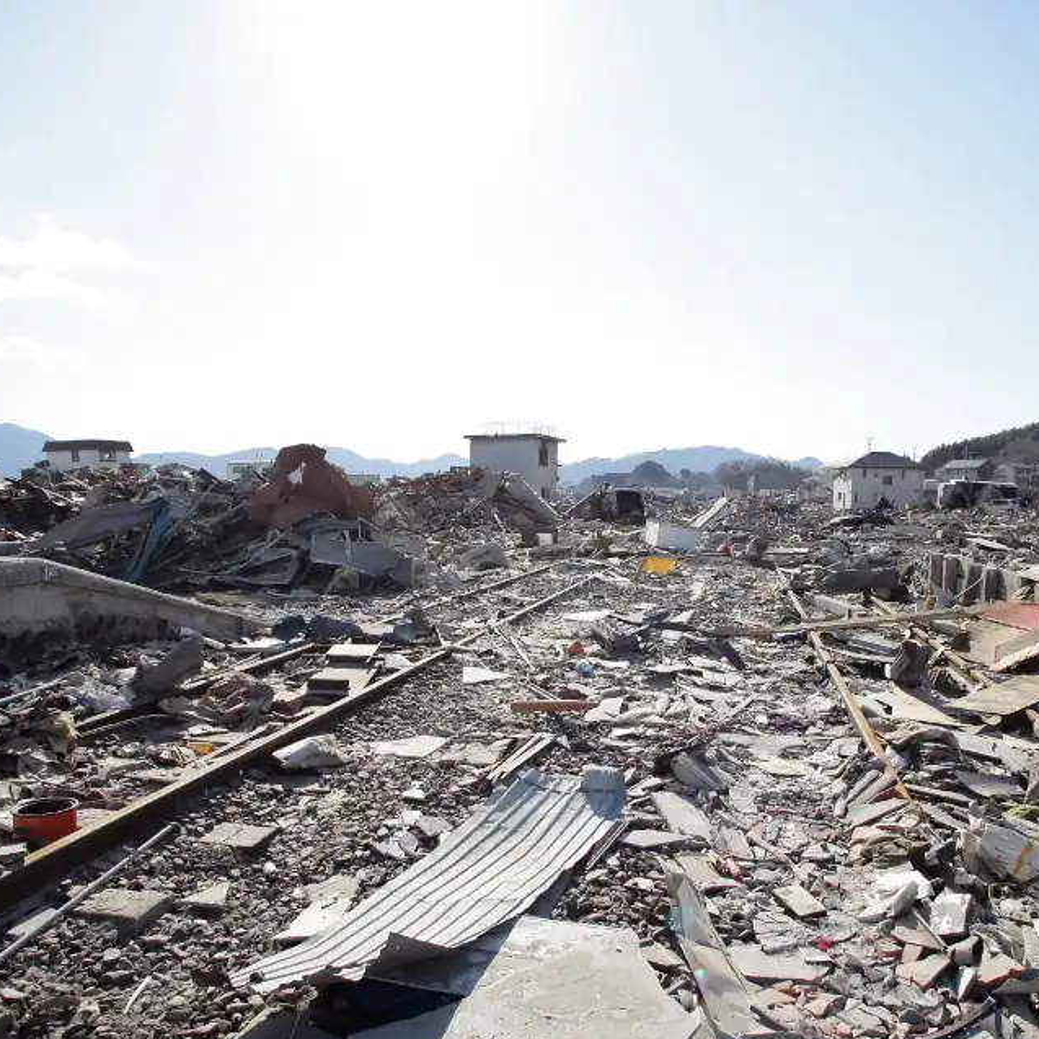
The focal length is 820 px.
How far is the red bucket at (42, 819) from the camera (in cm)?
466.4
